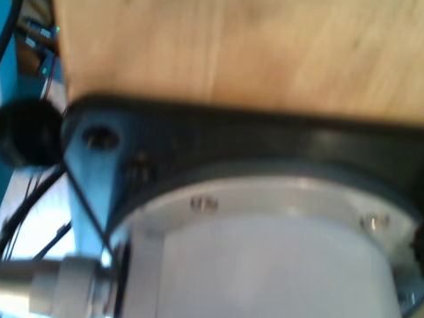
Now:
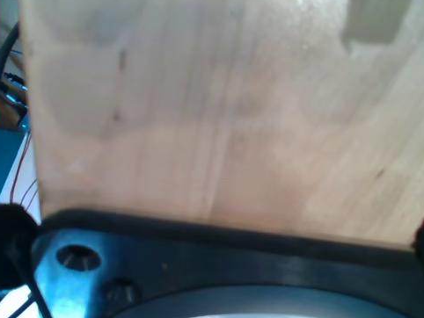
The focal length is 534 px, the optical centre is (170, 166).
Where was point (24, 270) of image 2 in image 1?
[55, 151]
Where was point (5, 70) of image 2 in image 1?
[24, 11]
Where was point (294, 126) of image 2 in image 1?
[279, 0]
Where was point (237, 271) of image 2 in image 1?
[237, 142]
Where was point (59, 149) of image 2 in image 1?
[79, 34]
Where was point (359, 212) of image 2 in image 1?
[341, 82]
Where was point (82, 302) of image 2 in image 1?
[106, 182]
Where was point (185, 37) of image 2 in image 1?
out of view
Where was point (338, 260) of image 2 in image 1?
[324, 128]
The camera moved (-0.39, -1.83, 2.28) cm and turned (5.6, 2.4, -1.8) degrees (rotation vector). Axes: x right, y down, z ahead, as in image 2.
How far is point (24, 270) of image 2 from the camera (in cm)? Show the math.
In image 1: (55, 151)
Lens distortion: small
Without the rotation = (55, 151) rotated by (-5.6, -2.4, 1.8) degrees = (31, 199)
Shift in y = 199 - 270 = -71 px
Pixels from centre = 199 - 166 = 33 px
Depth = (focal length * move down - pixels from centre * move ahead) / shift = (534 * (-1.83) - 33 * 2.28) / (-71) = (-977.22 - 75.24) / (-71) = -1052.46 / (-71) = 14.8 cm
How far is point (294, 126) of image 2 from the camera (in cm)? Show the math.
In image 1: (279, 0)
Lens distortion: small
Without the rotation = (279, 0) rotated by (-5.6, -2.4, 1.8) degrees = (258, 60)
Shift in y = 60 - 126 = -66 px
Pixels from centre = 60 - 166 = -106 px
Depth = (focal length * move down - pixels from centre * move ahead) / shift = (534 * (-1.83) - (-106) * 2.28) / (-66) = (-977.22 - (-241.68)) / (-66) = -735.54 / (-66) = 11.1 cm
